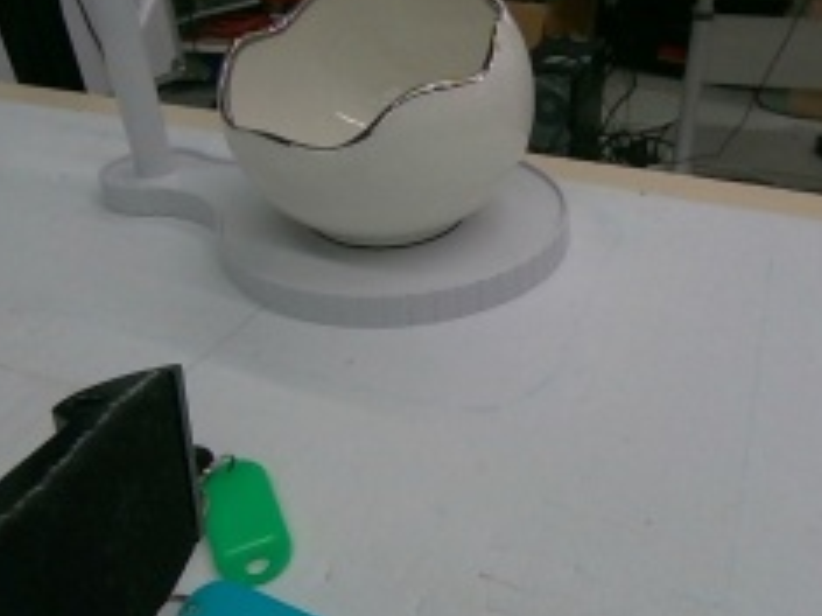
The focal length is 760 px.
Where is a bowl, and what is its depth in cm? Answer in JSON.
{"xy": [334, 75], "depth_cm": 36.6}
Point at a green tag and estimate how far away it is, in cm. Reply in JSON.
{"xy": [246, 523], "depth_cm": 21.9}
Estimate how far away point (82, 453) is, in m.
0.067
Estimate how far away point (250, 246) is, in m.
0.339
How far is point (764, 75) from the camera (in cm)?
172.6
